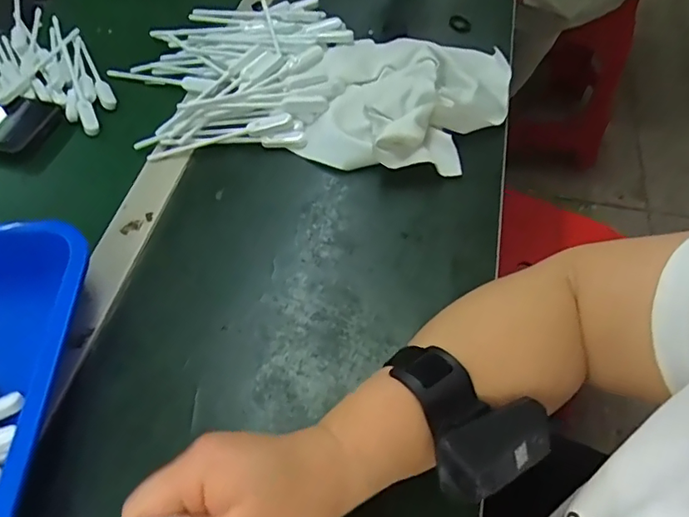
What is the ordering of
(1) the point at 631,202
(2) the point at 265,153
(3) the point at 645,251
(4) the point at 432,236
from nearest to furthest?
(3) the point at 645,251, (4) the point at 432,236, (2) the point at 265,153, (1) the point at 631,202

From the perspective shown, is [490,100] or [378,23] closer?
[490,100]

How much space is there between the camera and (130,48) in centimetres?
60.5

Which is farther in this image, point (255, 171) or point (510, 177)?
point (510, 177)

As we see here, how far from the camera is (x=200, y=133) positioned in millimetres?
521

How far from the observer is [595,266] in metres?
0.335

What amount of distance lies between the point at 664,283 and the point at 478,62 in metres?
0.365

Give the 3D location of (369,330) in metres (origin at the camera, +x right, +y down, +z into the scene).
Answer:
(0.019, 0.055, 0.398)

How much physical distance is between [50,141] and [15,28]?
224mm

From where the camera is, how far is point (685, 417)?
0.800 ft

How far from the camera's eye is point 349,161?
48.4 centimetres

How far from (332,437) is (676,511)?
0.160 metres

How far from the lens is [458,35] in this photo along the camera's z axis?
59.5cm

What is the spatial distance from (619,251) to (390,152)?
0.678 ft

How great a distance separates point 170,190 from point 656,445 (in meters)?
0.416

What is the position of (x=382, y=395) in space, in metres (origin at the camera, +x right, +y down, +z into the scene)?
(0.021, 0.077, 0.292)

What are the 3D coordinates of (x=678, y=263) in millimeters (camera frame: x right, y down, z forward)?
(175, 3, 272)

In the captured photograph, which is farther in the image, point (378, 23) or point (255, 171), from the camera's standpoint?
point (378, 23)

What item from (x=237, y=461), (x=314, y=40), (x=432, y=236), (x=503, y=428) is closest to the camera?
(x=237, y=461)

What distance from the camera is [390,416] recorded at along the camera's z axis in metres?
0.279

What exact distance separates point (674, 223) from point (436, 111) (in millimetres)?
1221

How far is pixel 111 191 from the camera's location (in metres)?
0.491

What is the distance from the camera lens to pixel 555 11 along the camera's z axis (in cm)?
109.8
